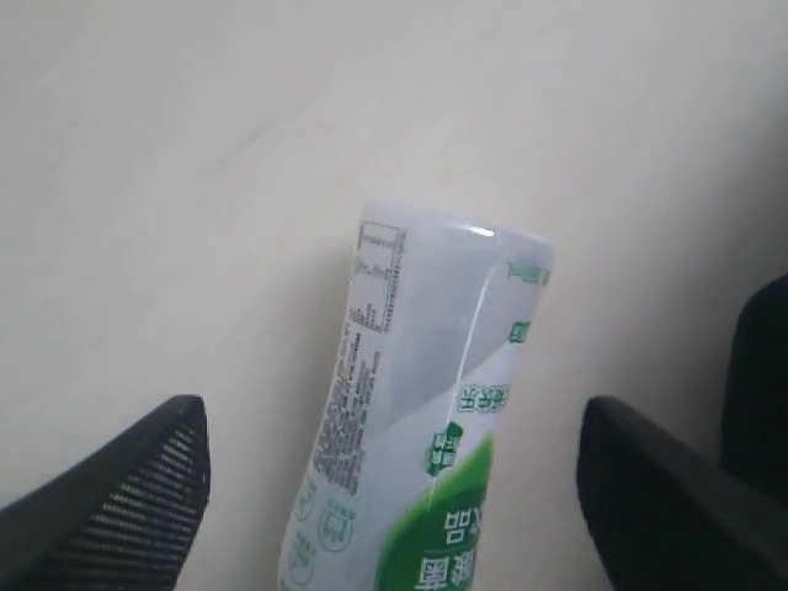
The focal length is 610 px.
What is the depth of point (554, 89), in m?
0.22
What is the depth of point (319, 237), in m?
0.24
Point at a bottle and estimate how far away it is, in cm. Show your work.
Pixel: (419, 371)
Edges: (327, 393), (493, 433)
Apparent size = sqrt((493 - 327)**2 + (433 - 393)**2) = 171 px
Real size ~ 5.3 cm
Depth = focal length * real size / apparent size = 610 * 5.3 / 171 = 18.9 cm
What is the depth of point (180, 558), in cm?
10.7
